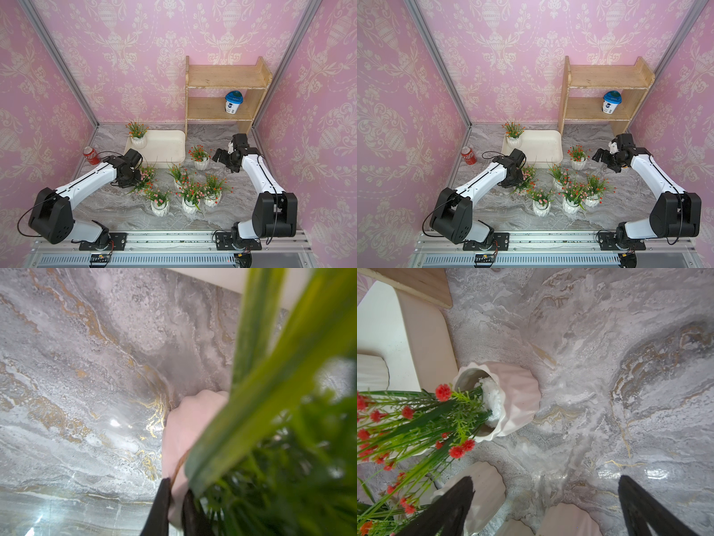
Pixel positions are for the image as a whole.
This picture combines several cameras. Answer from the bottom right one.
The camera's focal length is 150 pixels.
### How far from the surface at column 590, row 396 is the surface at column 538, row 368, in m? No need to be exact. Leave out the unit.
0.08

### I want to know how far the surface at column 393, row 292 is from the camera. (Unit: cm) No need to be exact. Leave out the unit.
22

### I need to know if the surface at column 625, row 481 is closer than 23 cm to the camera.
yes

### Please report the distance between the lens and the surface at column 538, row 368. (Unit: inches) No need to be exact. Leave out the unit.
9

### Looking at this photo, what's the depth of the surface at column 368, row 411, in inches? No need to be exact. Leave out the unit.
4

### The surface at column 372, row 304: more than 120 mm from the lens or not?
yes

